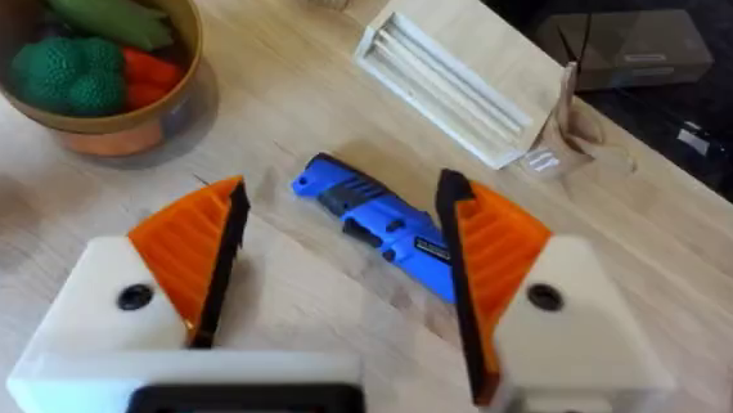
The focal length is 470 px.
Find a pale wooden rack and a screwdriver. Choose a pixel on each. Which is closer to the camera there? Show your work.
Pale wooden rack: at (468, 67), depth: about 47.4 cm
Screwdriver: at (382, 223), depth: about 40.4 cm
Compare the depths: 40.4 < 47.4
Closer to the camera: screwdriver
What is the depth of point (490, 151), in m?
0.497
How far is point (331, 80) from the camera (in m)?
0.497
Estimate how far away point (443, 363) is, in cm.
41.5
